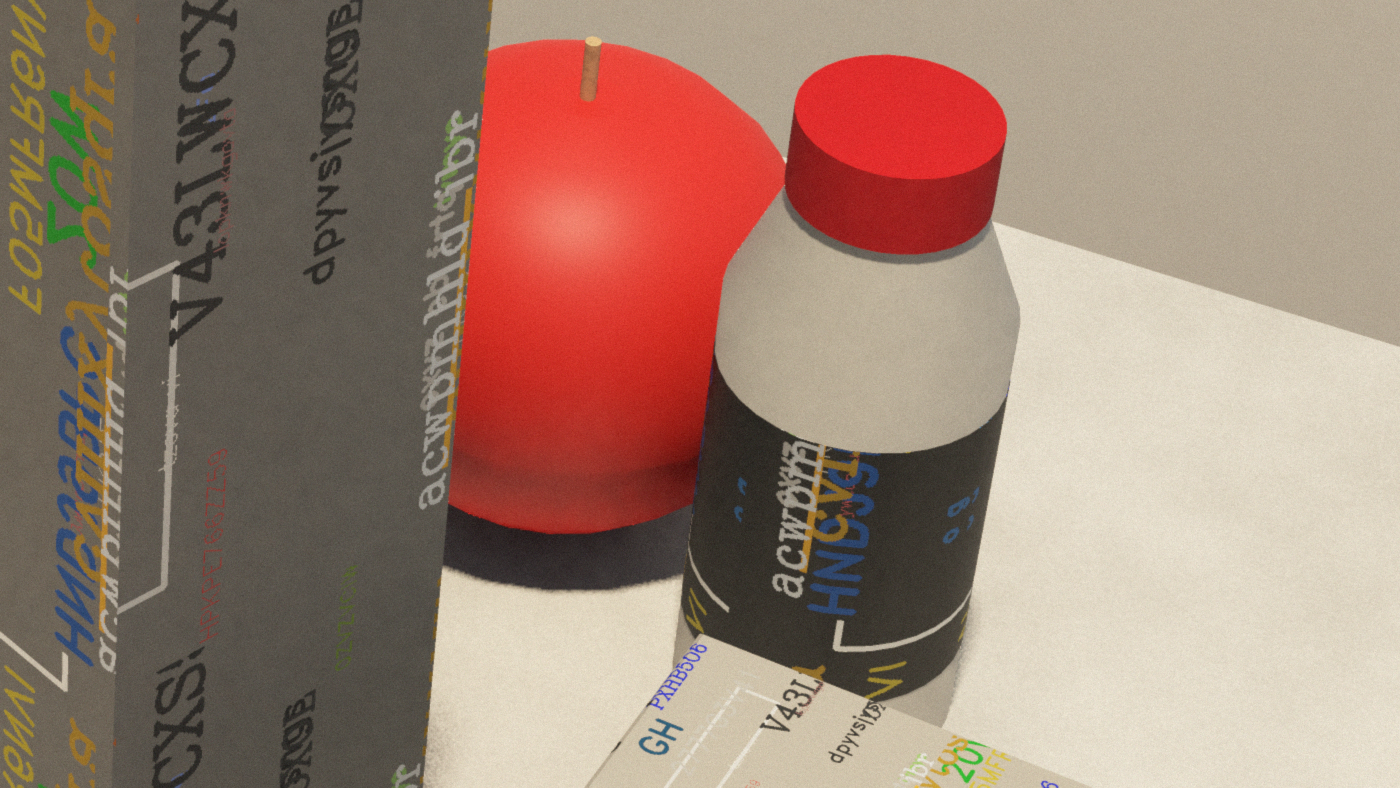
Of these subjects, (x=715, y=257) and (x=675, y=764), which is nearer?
(x=675, y=764)

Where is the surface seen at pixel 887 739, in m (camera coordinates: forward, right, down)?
(0.600, 0.024, 0.045)

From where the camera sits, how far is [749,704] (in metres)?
0.602

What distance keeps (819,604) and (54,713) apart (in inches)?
5.23

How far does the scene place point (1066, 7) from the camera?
1.103 metres

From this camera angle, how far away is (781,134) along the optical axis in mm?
1155

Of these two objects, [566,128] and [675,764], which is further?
[566,128]

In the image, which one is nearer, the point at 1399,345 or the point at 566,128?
the point at 566,128

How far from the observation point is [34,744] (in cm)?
59.3

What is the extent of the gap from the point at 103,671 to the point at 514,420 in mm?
131

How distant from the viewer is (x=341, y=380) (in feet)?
1.882

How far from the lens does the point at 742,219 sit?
697mm

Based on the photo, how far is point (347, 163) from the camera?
21.72 inches

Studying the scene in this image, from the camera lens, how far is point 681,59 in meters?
1.153

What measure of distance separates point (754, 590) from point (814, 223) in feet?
0.205

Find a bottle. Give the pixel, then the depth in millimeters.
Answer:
(859, 391), 648 millimeters

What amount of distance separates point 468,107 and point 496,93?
13.9cm

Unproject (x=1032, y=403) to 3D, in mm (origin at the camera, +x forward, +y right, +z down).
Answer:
(771, 56, 2)
